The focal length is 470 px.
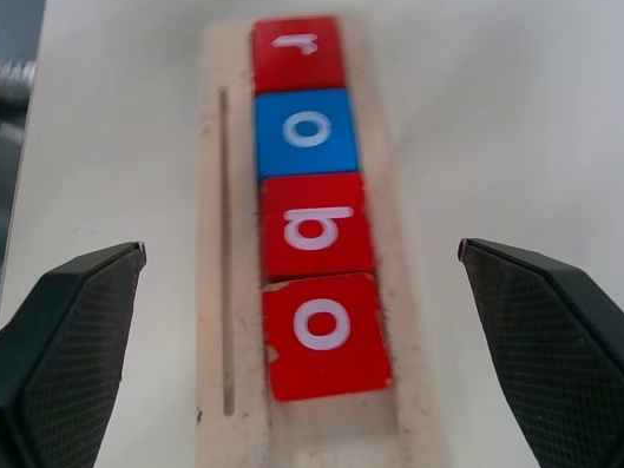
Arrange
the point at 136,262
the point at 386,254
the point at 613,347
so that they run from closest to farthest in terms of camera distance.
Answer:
the point at 613,347 → the point at 136,262 → the point at 386,254

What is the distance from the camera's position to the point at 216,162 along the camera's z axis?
0.16 meters

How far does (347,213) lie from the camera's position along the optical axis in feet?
0.44

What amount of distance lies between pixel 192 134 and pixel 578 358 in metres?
0.14

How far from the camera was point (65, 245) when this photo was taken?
0.499 ft

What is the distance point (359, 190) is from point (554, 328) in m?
0.07

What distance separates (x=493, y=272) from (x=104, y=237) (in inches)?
4.72

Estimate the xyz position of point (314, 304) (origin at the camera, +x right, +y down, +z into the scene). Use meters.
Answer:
(0.000, 0.018, 0.123)

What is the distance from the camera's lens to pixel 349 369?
11.8cm

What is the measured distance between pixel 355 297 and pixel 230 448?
5.2cm

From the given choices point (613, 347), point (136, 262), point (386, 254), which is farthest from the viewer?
point (386, 254)

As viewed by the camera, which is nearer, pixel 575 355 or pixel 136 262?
pixel 575 355

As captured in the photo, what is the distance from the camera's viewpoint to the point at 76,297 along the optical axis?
0.222ft

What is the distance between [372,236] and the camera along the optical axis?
0.433 ft

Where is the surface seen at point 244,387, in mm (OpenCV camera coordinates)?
(-19, 43, 130)

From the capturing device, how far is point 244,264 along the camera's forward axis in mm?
143

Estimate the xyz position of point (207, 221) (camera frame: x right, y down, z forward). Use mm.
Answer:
(-34, -4, 150)

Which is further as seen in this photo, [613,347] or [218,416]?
[218,416]

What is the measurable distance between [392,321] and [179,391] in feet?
0.21

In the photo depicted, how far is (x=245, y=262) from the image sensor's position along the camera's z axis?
0.14m

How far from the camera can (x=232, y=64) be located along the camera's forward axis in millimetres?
178

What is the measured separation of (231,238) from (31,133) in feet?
0.32
